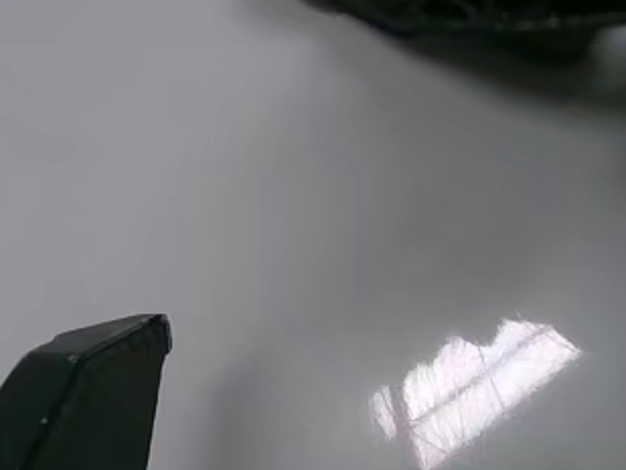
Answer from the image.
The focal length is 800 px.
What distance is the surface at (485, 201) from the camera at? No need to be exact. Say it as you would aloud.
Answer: One hundred sixty-two millimetres.
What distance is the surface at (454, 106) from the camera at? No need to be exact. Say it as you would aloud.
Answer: One hundred seventy-six millimetres.
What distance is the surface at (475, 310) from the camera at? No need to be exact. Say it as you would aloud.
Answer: One hundred forty-eight millimetres.
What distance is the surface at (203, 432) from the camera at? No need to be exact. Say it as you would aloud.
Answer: One hundred thirty-three millimetres.
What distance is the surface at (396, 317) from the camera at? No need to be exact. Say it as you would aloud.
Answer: One hundred forty-seven millimetres.
